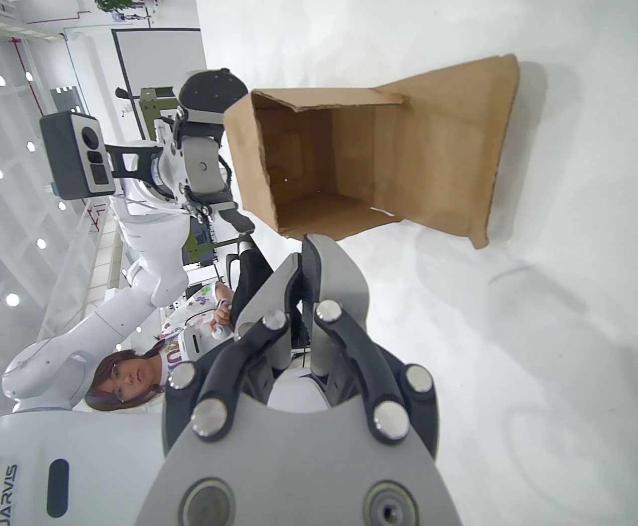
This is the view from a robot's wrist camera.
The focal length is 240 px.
> Tell me the distance from the viewpoint to the spot at pixel (497,80). Answer in inches.
3.5
> Estimate the distance between the camera and the spot at pixel (402,244). Answer in inches.
6.9
> How much distance lies between the spot at pixel (152,8) and the spot at pixel (384,245), point to point? Answer in inches.
216.6
> How far away from the viewer does the spot at pixel (152,8) sit? Answer in inches.
119.7
> For this photo, is the spot at pixel (355,40) or the spot at pixel (516,94) closer to the camera?
spot at pixel (516,94)
> How far does the spot at pixel (59,147) sit from the spot at pixel (497,80)? Answer in inches.
11.1
> How far away from the viewer does the spot at pixel (384,245) sit? Answer in inches.
7.6
